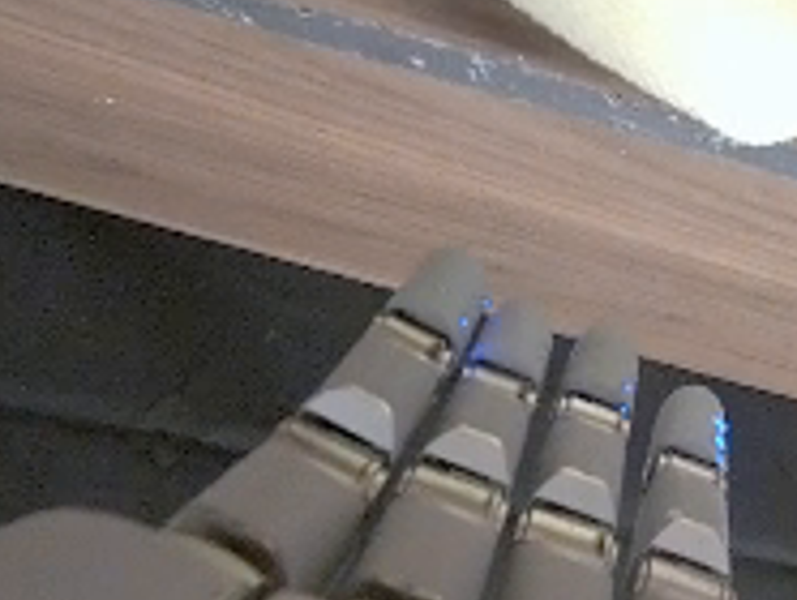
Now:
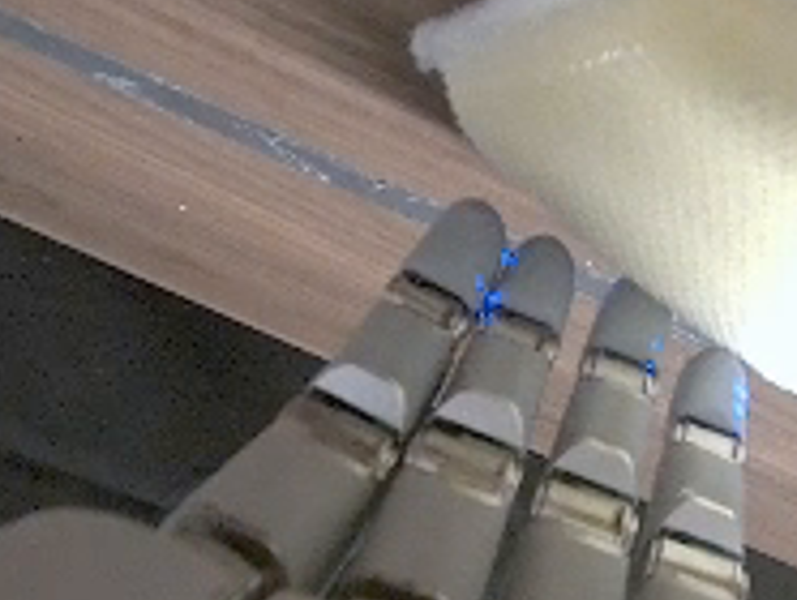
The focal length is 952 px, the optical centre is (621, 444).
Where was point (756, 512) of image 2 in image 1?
[720, 337]
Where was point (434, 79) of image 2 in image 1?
out of view
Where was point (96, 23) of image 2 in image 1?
out of view
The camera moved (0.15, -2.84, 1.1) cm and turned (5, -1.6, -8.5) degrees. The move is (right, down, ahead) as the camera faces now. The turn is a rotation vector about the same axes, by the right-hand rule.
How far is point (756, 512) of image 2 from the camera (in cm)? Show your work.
In image 1: (720, 337)
Lens distortion: small, but non-square pixels can throw off triangulation
Estimated depth ~ 41.0 cm
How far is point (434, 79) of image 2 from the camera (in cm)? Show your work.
In image 1: out of view, so can't triangulate
Estimated depth ~ 17.8 cm
